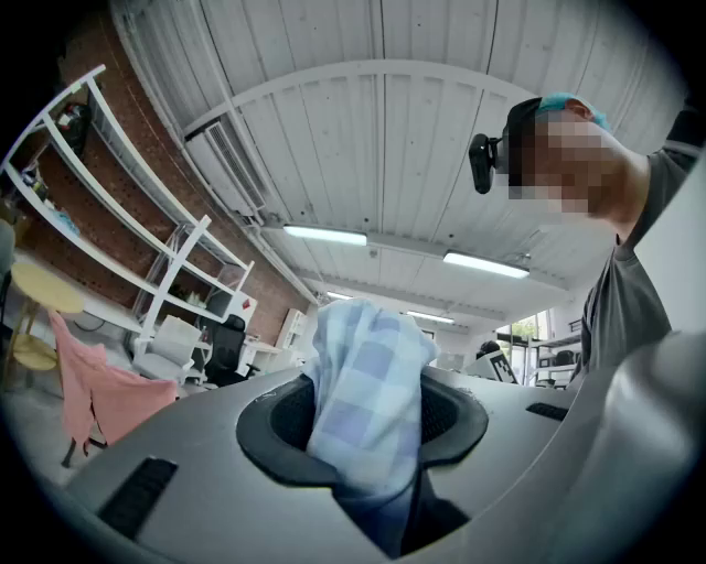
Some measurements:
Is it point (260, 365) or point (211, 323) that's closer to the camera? point (211, 323)
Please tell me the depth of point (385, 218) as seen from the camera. approximately 2.23 m
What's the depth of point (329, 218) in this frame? approximately 2.52 m
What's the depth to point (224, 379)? approximately 1.48 m
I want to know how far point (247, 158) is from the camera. approximately 1.70 m
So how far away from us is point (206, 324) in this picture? approximately 2.07 m
